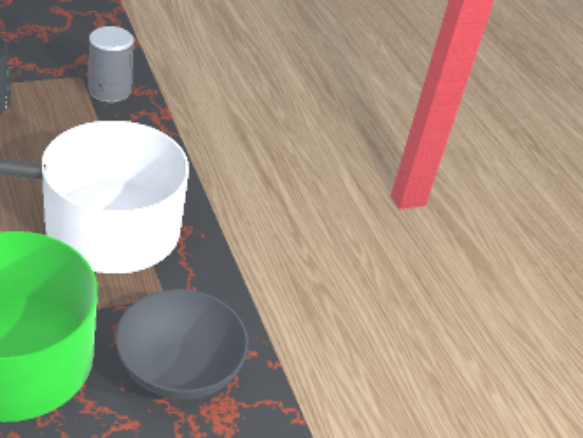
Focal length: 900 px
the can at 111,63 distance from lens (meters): 1.46
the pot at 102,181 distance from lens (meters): 1.35
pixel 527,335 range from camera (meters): 2.57
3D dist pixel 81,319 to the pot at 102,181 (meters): 0.28
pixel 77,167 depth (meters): 1.31
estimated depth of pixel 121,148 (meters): 1.32
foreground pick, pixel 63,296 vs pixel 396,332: pixel 63,296
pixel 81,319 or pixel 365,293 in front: pixel 81,319
